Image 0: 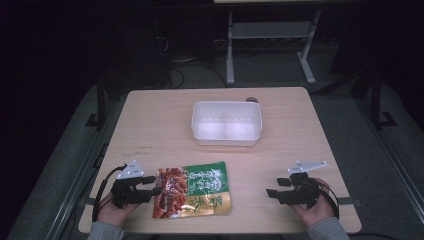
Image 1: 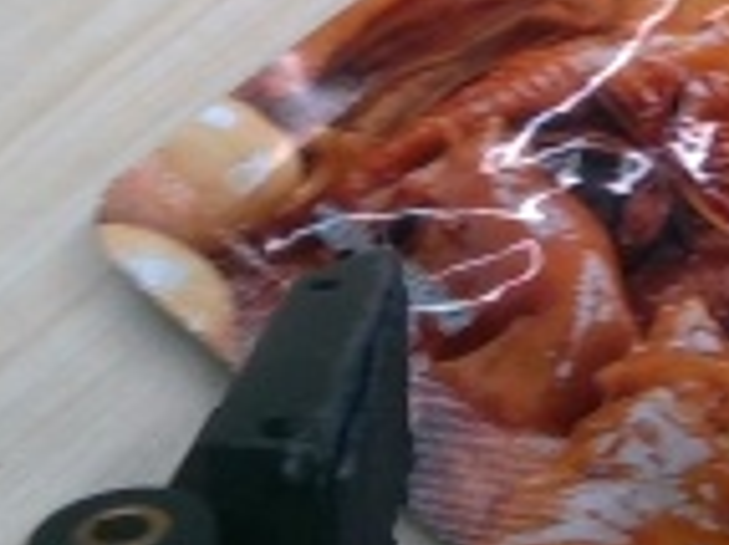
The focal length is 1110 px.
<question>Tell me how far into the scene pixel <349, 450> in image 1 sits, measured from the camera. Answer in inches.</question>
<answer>roughly 3.1 inches</answer>
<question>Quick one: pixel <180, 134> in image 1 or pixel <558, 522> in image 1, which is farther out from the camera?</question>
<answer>pixel <180, 134> in image 1</answer>
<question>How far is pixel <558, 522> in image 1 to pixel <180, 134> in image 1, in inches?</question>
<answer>roughly 3.0 inches</answer>
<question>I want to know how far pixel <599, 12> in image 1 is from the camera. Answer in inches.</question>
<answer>roughly 6.4 inches</answer>
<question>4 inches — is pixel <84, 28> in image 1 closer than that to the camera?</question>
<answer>no</answer>
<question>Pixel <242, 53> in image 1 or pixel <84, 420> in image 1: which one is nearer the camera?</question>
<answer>pixel <84, 420> in image 1</answer>
